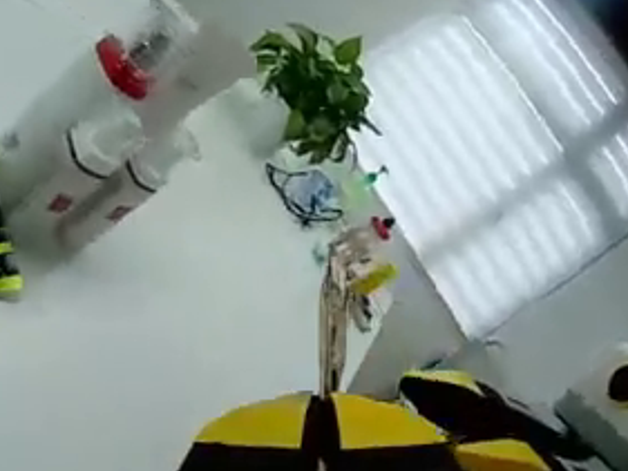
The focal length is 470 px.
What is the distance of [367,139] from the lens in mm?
2588

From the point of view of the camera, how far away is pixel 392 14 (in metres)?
2.577

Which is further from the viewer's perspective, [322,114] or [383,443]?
[322,114]

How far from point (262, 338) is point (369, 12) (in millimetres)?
2546

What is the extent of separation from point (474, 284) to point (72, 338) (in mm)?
2443

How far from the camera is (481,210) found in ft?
8.141

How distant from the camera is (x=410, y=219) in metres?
2.541

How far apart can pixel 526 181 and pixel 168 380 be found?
250.5 centimetres

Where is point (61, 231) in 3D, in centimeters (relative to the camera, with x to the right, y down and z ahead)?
(-17.8, 0.1, 30.1)

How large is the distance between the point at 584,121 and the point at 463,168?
2.683 feet

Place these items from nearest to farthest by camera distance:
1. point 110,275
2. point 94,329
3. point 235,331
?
point 94,329 → point 110,275 → point 235,331

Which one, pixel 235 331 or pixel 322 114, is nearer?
pixel 235 331

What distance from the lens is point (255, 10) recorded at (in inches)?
106.25

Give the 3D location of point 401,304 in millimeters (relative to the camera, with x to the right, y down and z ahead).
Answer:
(469, 380, 2520)

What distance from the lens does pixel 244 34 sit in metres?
2.711

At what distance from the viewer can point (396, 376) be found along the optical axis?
2.507 meters

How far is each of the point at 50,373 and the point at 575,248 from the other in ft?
8.866

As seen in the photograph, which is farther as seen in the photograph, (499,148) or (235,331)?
(499,148)

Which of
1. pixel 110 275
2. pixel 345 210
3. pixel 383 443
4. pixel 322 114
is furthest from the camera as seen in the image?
pixel 345 210

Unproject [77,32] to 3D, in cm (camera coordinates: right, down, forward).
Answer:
(-30.2, -24.8, 50.2)

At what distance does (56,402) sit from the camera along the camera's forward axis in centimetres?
22.5

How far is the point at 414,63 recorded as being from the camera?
2.553 meters

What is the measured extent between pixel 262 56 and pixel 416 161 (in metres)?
1.509
